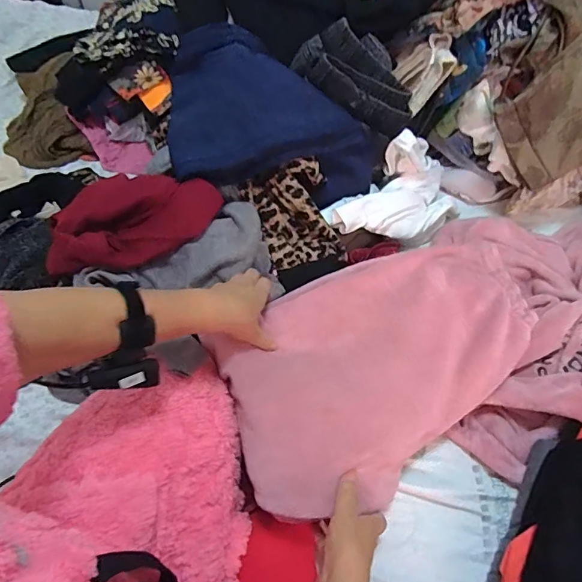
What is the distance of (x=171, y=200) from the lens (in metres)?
0.617

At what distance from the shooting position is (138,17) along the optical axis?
0.856m

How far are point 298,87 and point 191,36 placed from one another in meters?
0.263

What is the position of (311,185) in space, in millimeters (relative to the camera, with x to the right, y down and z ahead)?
(32, -168, 702)

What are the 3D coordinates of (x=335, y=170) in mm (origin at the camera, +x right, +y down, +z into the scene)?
(71, -192, 701)

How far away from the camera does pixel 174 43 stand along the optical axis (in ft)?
2.630

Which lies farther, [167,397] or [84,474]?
[167,397]

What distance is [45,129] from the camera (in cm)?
91.8

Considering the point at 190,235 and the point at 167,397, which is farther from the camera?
the point at 190,235

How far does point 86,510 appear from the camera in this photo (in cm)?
43.1

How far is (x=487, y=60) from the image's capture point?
0.705 meters

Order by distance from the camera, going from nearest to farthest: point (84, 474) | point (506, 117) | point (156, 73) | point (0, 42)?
point (84, 474) < point (506, 117) < point (156, 73) < point (0, 42)

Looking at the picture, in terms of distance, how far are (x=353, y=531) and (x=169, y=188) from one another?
0.489 metres

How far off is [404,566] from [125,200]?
0.602 metres

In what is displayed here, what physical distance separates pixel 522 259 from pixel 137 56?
791mm

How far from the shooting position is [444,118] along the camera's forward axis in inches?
30.82

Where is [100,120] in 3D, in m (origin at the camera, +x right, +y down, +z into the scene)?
(-0.389, -0.349, 0.900)

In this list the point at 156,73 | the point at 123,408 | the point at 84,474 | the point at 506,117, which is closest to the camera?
the point at 84,474

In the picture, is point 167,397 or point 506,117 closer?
point 167,397

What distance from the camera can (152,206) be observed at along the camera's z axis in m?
0.615

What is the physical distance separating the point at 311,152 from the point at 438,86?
9.97 inches

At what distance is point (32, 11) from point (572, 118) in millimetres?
1370

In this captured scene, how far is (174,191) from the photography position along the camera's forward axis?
627mm
